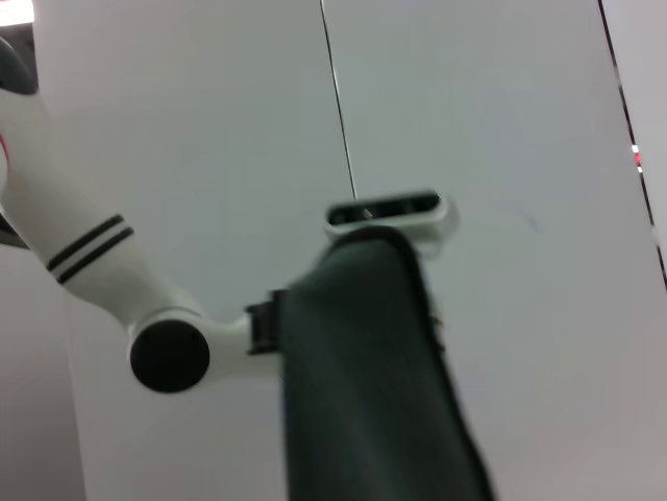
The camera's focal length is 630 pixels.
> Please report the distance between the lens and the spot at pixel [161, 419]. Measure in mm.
It's about 802 mm away.
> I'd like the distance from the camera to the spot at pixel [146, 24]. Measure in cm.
Estimated at 87.4 cm.
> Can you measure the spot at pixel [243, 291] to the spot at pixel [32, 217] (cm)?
40.3 cm
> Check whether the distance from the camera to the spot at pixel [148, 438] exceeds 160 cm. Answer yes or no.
no
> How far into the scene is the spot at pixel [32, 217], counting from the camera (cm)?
44.8 cm.
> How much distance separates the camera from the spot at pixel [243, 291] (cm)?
83.4 cm, roughly.
